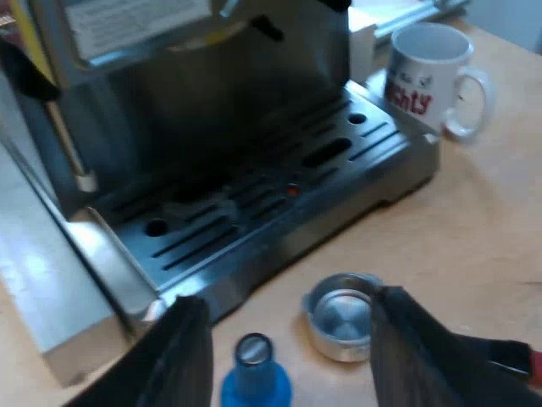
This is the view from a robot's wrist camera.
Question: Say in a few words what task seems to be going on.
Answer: Preparing to make espresso

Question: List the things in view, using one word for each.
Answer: machine, mug, portafilter, tamper, table, gripper

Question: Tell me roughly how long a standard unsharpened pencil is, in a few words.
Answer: About 19 centimetres

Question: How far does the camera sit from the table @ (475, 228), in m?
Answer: 0.478

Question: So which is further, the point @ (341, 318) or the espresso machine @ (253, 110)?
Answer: espresso machine

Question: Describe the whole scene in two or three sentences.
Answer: A metal espresso machine with a slotted drip tray stands on a light wood-coloured table, with a white mug beside it. In front of it are a round metal basket and a blue object with a dark top. Two dark gripper fingers reach in from the bottom of the view.

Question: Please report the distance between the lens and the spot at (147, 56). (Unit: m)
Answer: 0.256

